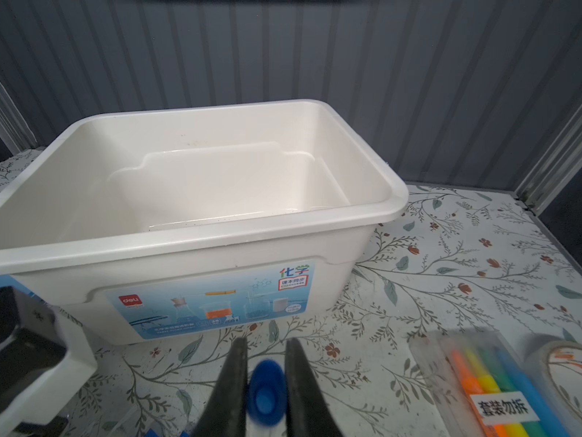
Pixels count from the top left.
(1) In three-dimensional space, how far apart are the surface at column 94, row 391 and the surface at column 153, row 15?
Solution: ~53.6 centimetres
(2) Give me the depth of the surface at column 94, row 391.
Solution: The surface at column 94, row 391 sits about 23.2 centimetres away.
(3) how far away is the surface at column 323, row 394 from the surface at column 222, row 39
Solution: I get 51.9 centimetres.
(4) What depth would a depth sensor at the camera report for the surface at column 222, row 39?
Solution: About 42.3 centimetres.
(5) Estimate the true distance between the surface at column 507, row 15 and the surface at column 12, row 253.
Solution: About 61.5 centimetres apart.
